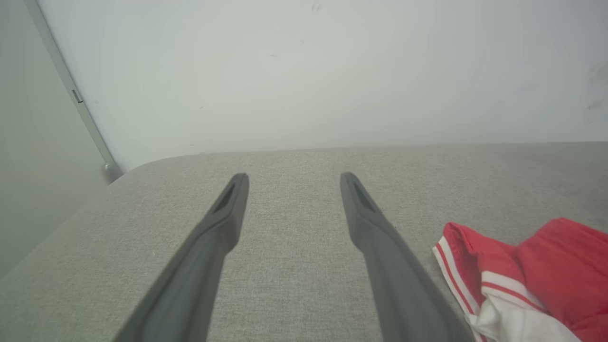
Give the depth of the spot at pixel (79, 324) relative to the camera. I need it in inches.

7.4

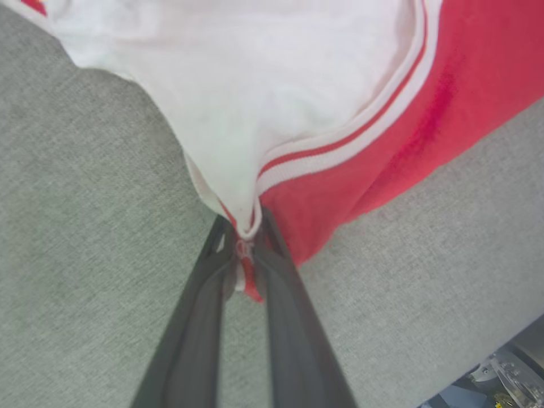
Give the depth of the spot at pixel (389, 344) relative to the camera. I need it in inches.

6.1

